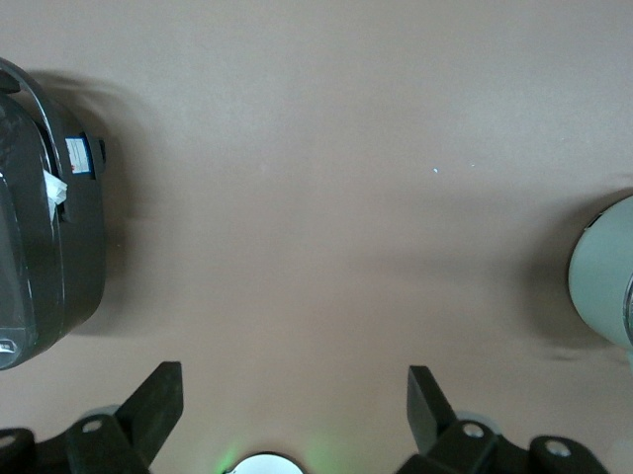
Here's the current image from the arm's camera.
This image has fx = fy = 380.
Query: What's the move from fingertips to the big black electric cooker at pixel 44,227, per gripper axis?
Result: 30.7 cm left, 5.4 cm up and 27.8 cm forward
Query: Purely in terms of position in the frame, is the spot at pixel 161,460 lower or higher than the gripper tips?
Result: lower
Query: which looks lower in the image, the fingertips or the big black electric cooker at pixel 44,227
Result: the fingertips
